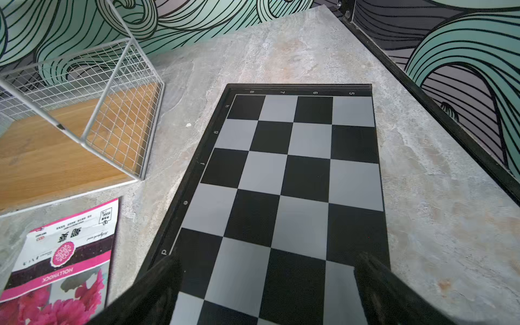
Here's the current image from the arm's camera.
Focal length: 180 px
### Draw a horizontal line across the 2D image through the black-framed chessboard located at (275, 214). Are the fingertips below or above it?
below

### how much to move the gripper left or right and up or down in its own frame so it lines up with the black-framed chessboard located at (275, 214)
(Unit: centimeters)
1 cm to the right, then 3 cm down

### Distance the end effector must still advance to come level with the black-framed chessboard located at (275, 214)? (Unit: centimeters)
6 cm

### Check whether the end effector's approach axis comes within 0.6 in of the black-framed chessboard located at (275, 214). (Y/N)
N

